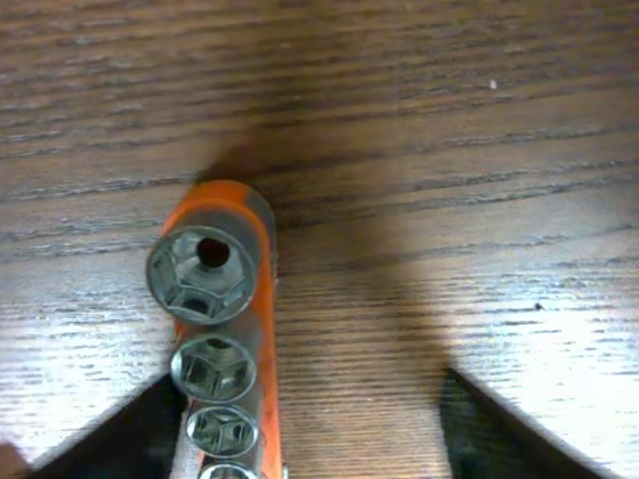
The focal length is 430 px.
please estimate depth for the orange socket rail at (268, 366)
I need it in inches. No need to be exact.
3in.
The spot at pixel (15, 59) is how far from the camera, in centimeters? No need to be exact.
7cm.
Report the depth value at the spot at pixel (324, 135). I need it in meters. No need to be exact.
0.08m.
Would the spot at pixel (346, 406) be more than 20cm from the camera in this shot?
No.
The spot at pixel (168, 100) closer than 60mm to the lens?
No.
